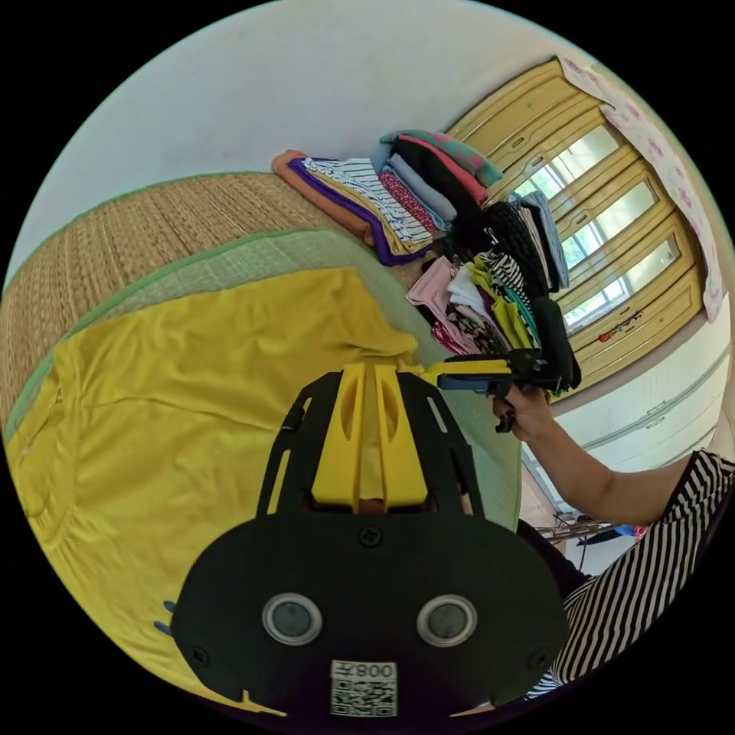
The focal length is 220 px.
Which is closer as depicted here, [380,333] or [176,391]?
[176,391]

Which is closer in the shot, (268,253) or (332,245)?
(268,253)

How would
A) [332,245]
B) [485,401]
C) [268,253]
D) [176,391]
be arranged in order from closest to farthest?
[176,391], [268,253], [332,245], [485,401]

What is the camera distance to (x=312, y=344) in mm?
350

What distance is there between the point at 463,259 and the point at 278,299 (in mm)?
950

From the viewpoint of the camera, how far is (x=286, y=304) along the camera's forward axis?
34.9 cm

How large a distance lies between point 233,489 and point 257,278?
33.9cm

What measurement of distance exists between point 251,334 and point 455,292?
0.542 metres

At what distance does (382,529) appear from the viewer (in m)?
0.049

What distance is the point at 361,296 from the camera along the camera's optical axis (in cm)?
47.3

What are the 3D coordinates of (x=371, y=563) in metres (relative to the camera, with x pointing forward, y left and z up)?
(0.041, 0.000, -0.047)

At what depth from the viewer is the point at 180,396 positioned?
0.659 feet

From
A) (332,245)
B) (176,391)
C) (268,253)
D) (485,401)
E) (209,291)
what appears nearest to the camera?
(176,391)

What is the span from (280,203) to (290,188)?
0.144m

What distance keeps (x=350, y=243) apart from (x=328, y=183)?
23.6cm

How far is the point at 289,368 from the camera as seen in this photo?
30.7 cm

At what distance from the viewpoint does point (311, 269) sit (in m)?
0.425

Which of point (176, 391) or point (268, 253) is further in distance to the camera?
point (268, 253)

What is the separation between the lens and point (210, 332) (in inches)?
9.96

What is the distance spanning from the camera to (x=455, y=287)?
0.574 metres

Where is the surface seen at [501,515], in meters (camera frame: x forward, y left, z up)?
(0.444, -0.354, -0.380)

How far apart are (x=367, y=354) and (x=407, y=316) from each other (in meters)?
0.225

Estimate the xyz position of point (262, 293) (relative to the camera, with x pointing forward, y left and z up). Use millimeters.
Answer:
(329, 183, 139)
